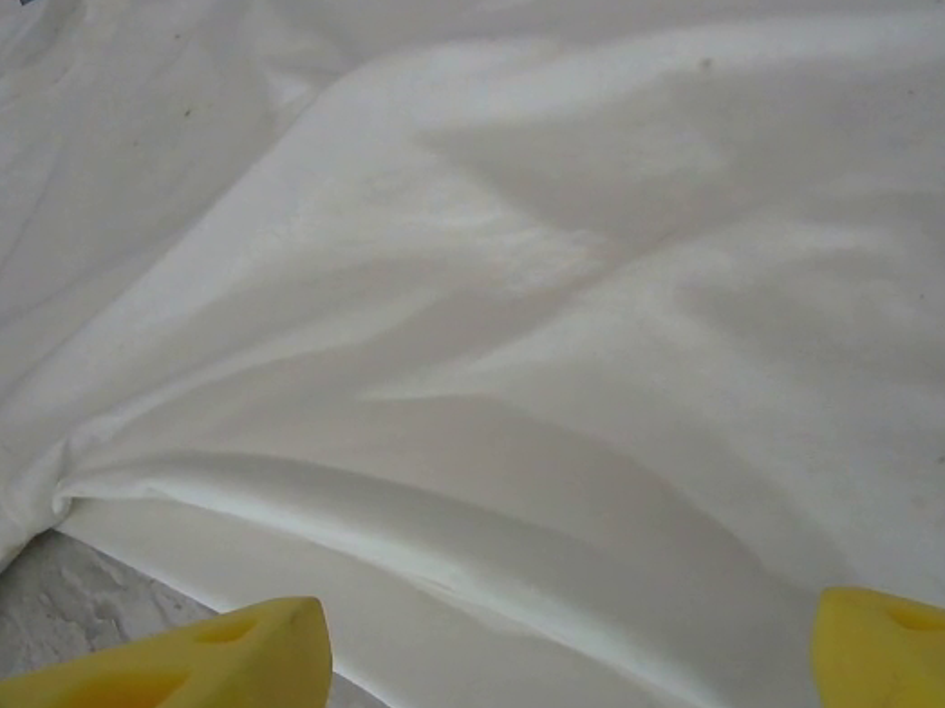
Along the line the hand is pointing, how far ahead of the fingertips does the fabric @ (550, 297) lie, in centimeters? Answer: 14.3
